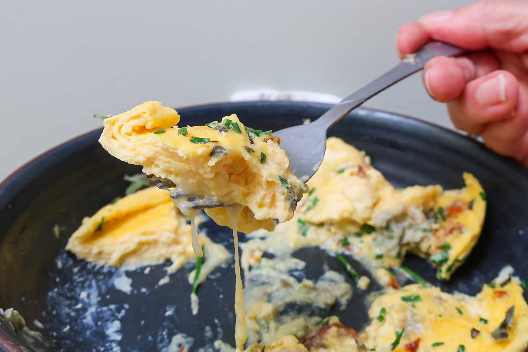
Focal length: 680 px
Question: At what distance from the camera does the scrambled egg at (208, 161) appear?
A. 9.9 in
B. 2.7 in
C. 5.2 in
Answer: A. 9.9 in

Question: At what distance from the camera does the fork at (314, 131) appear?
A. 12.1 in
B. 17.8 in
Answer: A. 12.1 in

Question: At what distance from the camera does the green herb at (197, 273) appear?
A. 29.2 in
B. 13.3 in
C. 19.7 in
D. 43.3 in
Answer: B. 13.3 in

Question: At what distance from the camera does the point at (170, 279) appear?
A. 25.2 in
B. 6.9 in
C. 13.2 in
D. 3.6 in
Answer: C. 13.2 in

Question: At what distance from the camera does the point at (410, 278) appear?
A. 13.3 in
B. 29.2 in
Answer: A. 13.3 in

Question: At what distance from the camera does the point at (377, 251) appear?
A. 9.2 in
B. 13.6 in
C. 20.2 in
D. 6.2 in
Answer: B. 13.6 in

